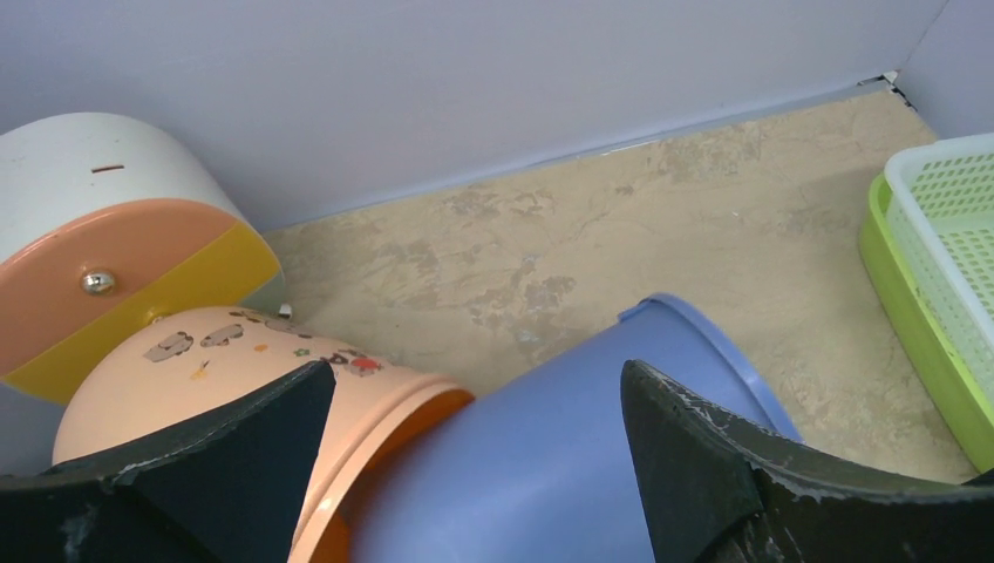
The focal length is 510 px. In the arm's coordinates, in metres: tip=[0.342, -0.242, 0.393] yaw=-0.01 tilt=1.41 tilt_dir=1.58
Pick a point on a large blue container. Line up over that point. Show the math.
Large blue container: pixel (550, 503)
Spot straight below the gripper: (521, 480)
Gap right in the picture ≈ 0.015 m
Gap up in the picture ≈ -0.013 m
Picture right, in the arm's axes = (cos(yaw), sin(yaw)) = (cos(-0.01), sin(-0.01)) = (1.000, -0.010)
Picture up, in the arm's axes = (-sin(yaw), cos(yaw)) = (0.010, 1.000)
Move = gap right × picture right + gap up × picture up = 0.015 × (1.000, -0.010) + (-0.013) × (0.010, 1.000) = (0.015, -0.013) m
Target = tip + move = (0.342, -0.242) + (0.015, -0.013) = (0.357, -0.255) m
Distance to move = √(0.015² + (-0.013)²) = 0.01985 m
Already lined up (within 0.02 m)? 0.01985 < 0.02, so yes
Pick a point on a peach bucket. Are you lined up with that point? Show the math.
Peach bucket: pixel (216, 351)
Spot straight below the gripper: (521, 480)
Gap right in the picture ≈ -0.224 m
Gap up in the picture ≈ 0.096 m
Picture right, in the arm's axes = (cos(yaw), sin(yaw)) = (cos(-0.01), sin(-0.01)) = (1.000, -0.010)
Picture up, in the arm's axes = (-sin(yaw), cos(yaw)) = (0.010, 1.000)
Move = gap right × picture right + gap up × picture up = -0.224 × (1.000, -0.010) + 0.096 × (0.010, 1.000) = (-0.223, 0.098) m
Target = tip + move = (0.342, -0.242) + (-0.223, 0.098) = (0.119, -0.144) m
Distance to move = √((-0.223)² + 0.098²) = 0.244 m
Lined up (within 0.02 m)? 0.244 ≥ 0.02, so no
